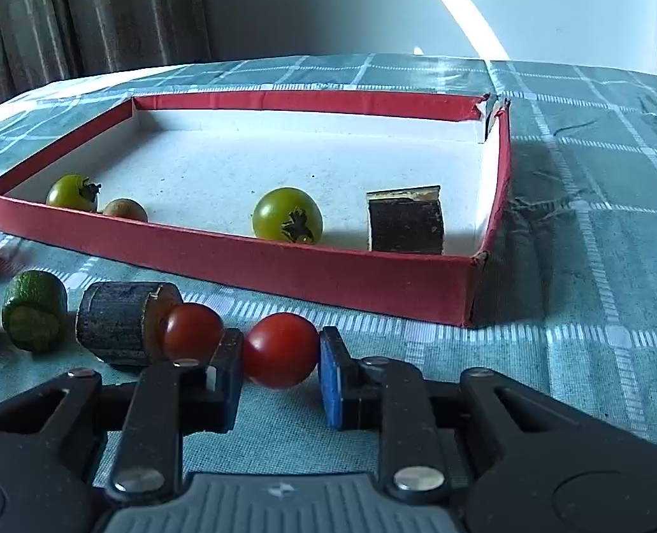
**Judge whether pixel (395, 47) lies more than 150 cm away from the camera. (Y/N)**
N.

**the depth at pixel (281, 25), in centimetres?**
116.0

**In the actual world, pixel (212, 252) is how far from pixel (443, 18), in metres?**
0.987

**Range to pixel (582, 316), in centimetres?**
18.7

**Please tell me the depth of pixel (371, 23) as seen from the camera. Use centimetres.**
105.1

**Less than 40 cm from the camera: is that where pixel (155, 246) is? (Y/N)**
Y.

